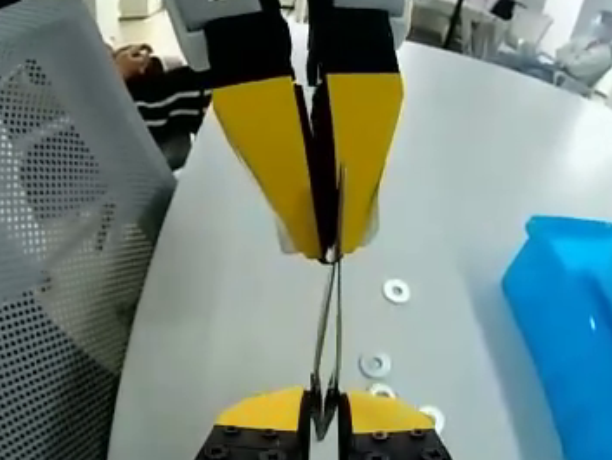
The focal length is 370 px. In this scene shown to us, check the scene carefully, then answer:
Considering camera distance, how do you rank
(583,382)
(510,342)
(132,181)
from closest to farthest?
(583,382) < (510,342) < (132,181)

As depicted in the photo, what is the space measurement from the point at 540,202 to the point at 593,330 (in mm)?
198

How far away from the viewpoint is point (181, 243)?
0.690ft

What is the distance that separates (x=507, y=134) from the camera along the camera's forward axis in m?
0.396

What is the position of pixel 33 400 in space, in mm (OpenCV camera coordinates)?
(-128, 79, 122)

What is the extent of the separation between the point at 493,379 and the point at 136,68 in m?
0.896

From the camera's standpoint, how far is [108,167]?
0.205m

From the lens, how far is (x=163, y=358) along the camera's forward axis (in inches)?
6.21

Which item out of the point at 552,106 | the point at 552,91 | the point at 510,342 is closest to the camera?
the point at 510,342

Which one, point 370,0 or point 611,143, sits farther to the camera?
point 611,143

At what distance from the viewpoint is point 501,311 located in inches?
7.95

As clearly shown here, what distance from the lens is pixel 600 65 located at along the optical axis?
1.514m

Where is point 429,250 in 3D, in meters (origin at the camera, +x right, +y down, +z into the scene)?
(0.081, 0.014, 0.233)

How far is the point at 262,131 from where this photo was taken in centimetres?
8.4

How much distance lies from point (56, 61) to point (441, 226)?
0.275 metres

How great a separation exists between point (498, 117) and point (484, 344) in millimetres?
367

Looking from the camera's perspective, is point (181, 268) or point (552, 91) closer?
point (181, 268)

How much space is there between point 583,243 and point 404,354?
0.156 meters

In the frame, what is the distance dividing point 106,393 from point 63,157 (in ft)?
0.434

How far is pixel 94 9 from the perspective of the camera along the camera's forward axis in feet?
7.214

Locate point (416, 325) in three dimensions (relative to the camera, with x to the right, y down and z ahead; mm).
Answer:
(60, 53, 190)

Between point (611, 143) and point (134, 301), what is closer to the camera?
point (134, 301)

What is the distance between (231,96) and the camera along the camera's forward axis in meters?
0.083
